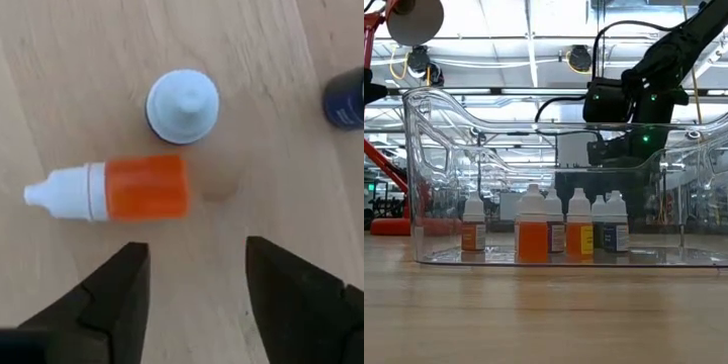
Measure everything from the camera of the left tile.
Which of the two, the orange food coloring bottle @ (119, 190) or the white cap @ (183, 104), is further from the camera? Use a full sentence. Of the orange food coloring bottle @ (119, 190) and the white cap @ (183, 104), the one farther from the camera is the orange food coloring bottle.
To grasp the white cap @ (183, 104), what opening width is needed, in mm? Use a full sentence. The white cap @ (183, 104) is approximately 17 millimetres in width.
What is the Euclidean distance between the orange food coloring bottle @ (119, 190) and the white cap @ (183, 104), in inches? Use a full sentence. The distance of the orange food coloring bottle @ (119, 190) from the white cap @ (183, 104) is about 1.4 inches.
